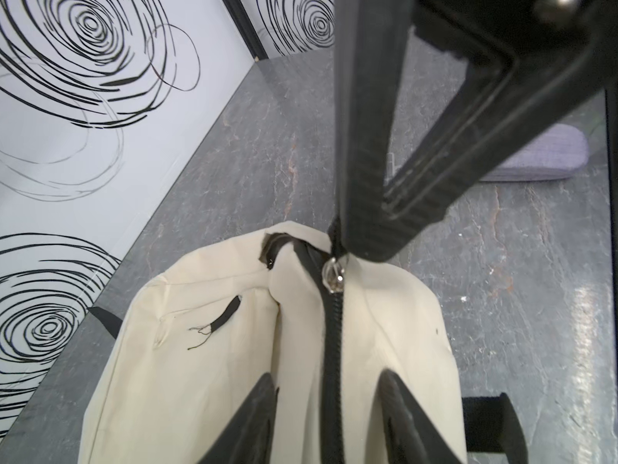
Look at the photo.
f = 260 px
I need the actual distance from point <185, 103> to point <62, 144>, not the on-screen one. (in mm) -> 248 millimetres
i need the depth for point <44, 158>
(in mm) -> 477 millimetres
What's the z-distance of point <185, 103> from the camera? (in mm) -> 641 millimetres
